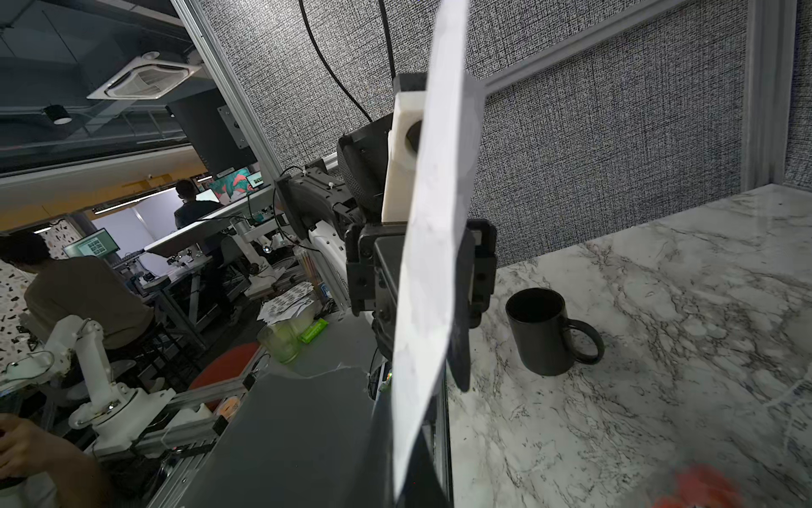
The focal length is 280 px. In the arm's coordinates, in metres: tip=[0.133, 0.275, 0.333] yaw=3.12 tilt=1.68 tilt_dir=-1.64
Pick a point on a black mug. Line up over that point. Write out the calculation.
Black mug: at (542, 325)
Spot straight below the gripper: below the image
Error right in the image ≈ 0.136 m
Error up in the image ≈ 0.280 m
Image right, in the arm's axes = (cos(yaw), sin(yaw)) = (cos(3.12), sin(3.12)) = (-1.000, 0.022)
Image up, in the arm's axes = (-sin(yaw), cos(yaw)) = (-0.022, -1.000)
Move = error right · image right + error up · image up = 0.136 · (-1.000, 0.022) + 0.280 · (-0.022, -1.000) = (-0.142, -0.277) m
Goal = tip + move = (0.133, 0.275) + (-0.142, -0.277) = (-0.009, -0.002) m
Distance to move = √((-0.142)² + (-0.277)²) = 0.311 m
Lined up before the move (within 0.02 m)? 0.311 ≥ 0.02, so no
